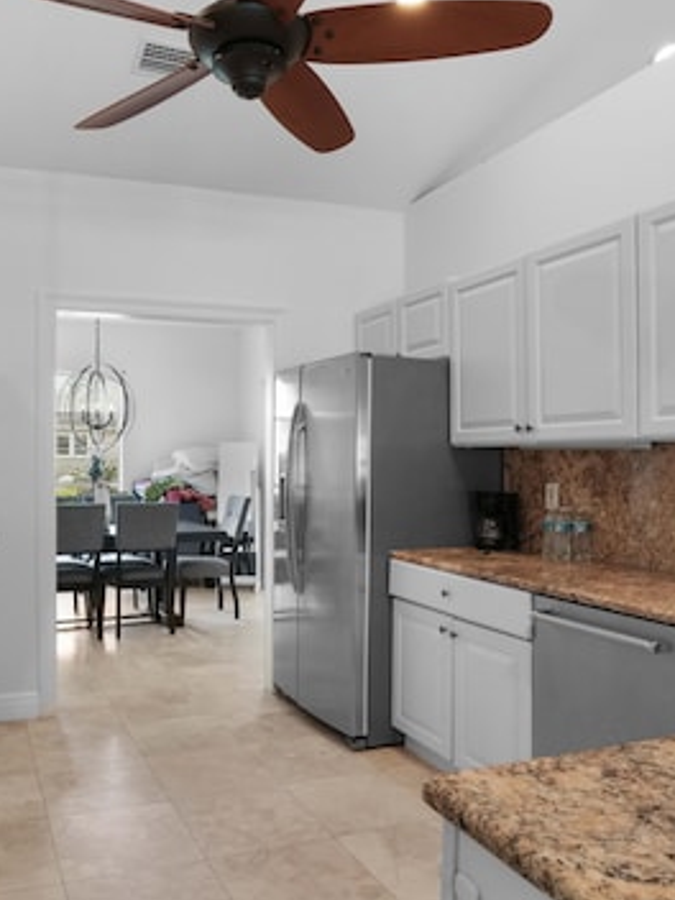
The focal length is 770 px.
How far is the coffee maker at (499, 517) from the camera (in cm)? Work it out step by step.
Edge pixels: (496, 490), (496, 550)
Physical size ≈ 26.7 cm
Apparent size = 550 - 490 = 60 px
Depth = focal length * physical size / apparent size = 770 * 26.7 / 60 = 342.6 cm
